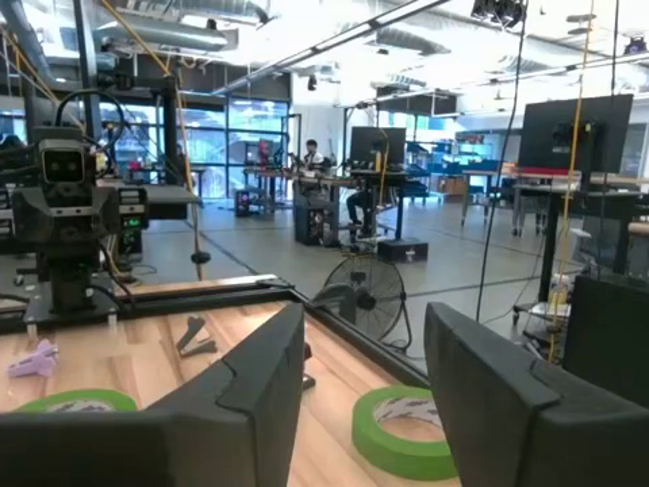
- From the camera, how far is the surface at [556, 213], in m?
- 2.927 m.
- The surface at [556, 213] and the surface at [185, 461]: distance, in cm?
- 329.5 cm.
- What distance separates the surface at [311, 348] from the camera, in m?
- 0.636 m.
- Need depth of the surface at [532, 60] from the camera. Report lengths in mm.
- 5393 mm.
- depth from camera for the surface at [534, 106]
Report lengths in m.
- 2.890 m.
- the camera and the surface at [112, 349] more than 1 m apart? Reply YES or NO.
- NO.
